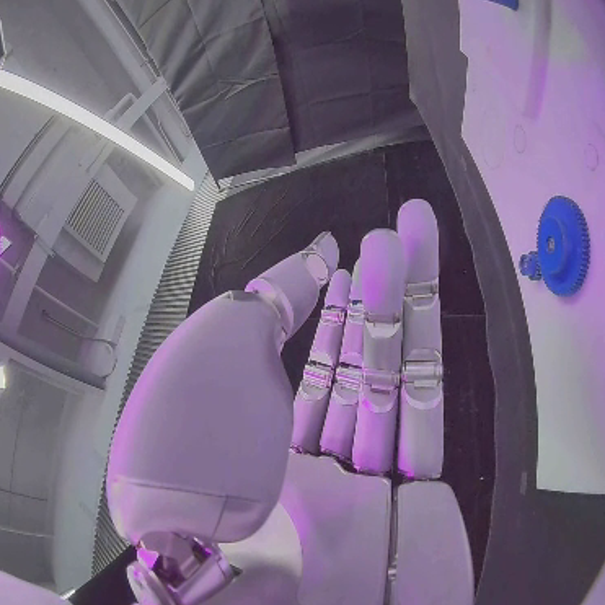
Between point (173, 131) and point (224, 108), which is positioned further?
point (173, 131)

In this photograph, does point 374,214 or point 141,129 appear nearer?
point 374,214

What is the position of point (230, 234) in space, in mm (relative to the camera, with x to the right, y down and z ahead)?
(-390, -310, 1167)

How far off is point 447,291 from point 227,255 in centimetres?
98.8

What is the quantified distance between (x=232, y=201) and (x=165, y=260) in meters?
0.586

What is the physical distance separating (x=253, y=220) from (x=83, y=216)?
1406 mm

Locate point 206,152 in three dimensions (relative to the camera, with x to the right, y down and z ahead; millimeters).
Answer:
(-574, -763, 1190)

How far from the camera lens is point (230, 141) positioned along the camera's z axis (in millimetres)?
1127

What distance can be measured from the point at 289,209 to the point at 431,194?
638 millimetres

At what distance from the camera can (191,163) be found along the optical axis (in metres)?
1.994

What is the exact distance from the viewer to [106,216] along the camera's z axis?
1.331 m

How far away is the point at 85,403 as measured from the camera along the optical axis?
94.1 centimetres

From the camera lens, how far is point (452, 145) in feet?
1.034

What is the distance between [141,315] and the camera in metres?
1.185

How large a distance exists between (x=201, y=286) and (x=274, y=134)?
2.503ft

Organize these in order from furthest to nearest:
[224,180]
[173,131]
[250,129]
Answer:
[173,131] → [224,180] → [250,129]

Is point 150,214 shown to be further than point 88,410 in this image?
Yes

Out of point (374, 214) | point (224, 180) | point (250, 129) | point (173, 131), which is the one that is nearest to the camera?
point (374, 214)

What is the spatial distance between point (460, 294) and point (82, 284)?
2229mm

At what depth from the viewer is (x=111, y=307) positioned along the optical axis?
125.2 centimetres

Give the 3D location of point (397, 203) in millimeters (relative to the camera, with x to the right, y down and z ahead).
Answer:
(384, -322, 833)

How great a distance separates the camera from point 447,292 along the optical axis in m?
0.657

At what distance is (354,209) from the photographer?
35.47 inches
